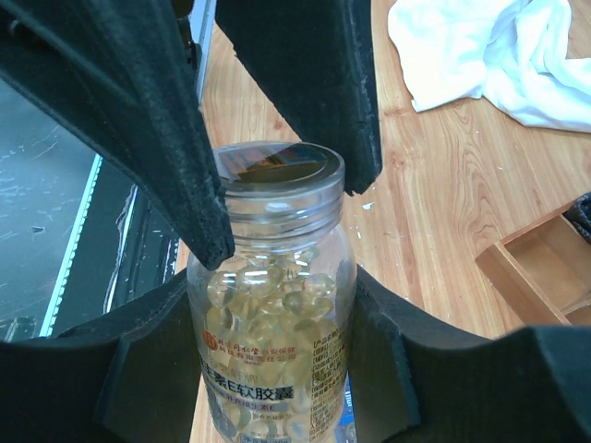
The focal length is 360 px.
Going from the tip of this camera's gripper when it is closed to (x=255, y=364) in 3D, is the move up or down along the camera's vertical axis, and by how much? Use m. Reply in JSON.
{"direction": "down", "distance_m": 0.019}

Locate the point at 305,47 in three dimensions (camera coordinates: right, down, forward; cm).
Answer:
(0.3, -4.1, 8.6)

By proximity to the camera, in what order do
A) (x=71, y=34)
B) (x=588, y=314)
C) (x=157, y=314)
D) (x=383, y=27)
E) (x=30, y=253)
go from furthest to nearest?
1. (x=383, y=27)
2. (x=30, y=253)
3. (x=588, y=314)
4. (x=157, y=314)
5. (x=71, y=34)

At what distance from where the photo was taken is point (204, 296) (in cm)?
9.4

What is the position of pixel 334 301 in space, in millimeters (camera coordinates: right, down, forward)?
(11, 22, 96)

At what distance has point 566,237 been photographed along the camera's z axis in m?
0.385

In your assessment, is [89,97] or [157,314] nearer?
[89,97]

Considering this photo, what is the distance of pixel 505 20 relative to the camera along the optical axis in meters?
0.510

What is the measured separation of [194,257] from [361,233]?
1.127 feet

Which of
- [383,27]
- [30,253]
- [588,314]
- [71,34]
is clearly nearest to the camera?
[71,34]

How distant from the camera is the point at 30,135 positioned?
1.600 ft

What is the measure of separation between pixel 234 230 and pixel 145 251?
1.195ft

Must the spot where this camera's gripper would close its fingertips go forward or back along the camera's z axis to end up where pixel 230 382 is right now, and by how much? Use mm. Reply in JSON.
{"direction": "back", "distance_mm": 49}

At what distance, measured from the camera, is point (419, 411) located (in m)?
0.062

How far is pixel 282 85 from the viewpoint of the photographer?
96 mm

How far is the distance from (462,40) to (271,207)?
0.565m

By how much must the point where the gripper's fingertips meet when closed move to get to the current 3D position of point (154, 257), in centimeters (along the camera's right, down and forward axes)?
(-15.1, 2.5, 25.9)

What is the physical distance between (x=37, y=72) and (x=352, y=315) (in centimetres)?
9.5

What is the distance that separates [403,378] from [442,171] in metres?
0.452

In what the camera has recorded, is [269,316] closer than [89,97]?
No

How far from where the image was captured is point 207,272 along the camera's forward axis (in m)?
0.093

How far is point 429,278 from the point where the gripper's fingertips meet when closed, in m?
0.299

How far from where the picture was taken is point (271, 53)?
92 millimetres

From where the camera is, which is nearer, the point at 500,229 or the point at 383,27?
the point at 500,229

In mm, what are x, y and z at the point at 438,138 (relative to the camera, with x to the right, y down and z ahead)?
(201, -111, 496)

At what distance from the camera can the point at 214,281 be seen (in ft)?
0.300

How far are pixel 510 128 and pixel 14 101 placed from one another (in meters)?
0.715
